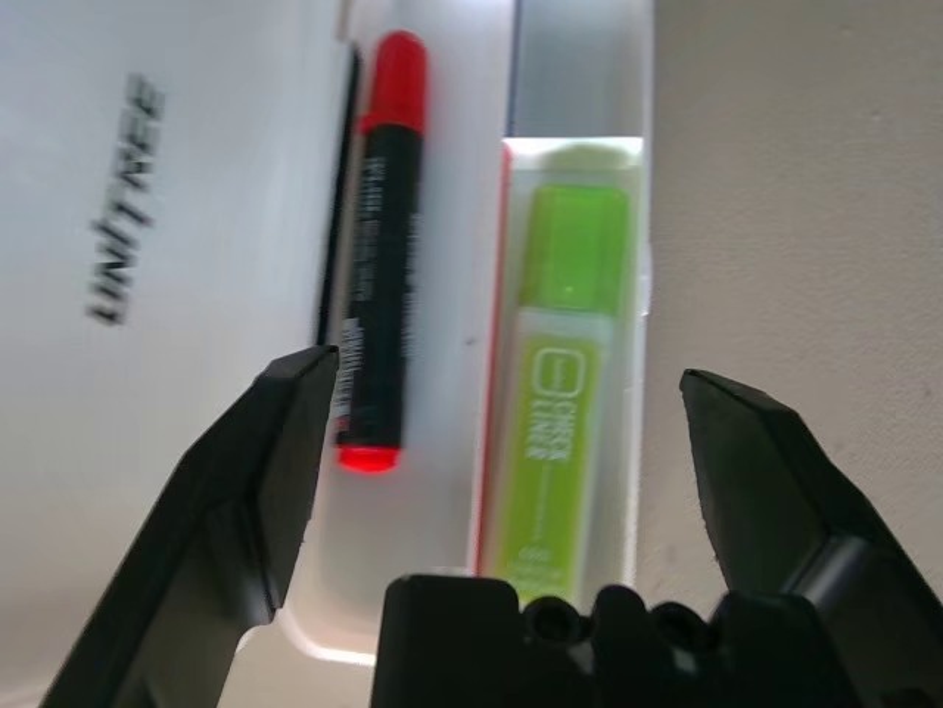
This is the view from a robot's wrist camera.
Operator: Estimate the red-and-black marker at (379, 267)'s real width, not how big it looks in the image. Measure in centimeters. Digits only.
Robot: 1.5
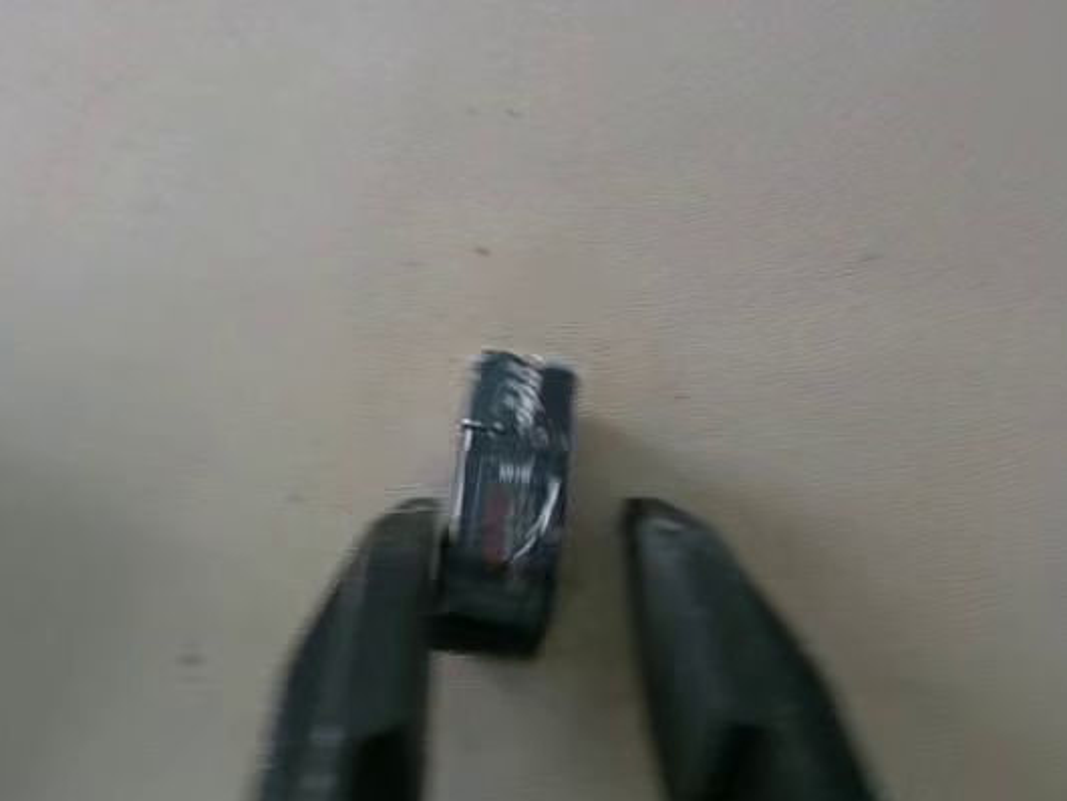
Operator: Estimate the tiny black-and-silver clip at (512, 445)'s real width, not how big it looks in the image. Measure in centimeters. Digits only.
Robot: 1.5
